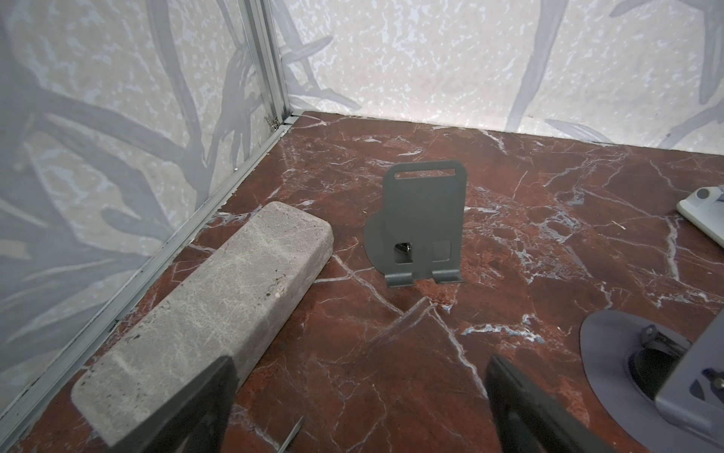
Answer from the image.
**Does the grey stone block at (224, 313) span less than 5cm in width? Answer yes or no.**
No.

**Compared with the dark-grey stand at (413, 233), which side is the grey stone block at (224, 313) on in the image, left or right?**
left

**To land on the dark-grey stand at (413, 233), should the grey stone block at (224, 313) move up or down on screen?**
up

